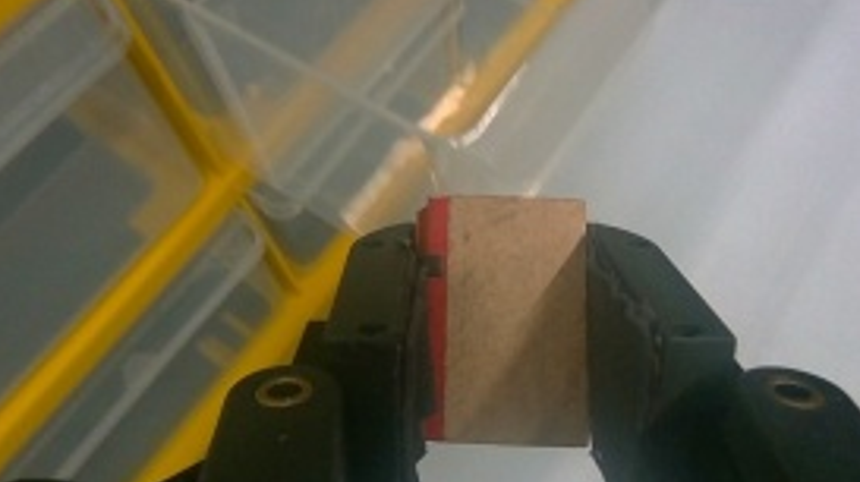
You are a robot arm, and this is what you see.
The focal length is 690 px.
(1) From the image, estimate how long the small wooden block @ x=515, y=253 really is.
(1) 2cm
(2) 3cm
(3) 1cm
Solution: (2)
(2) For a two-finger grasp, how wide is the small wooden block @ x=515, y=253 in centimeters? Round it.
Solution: 2cm.
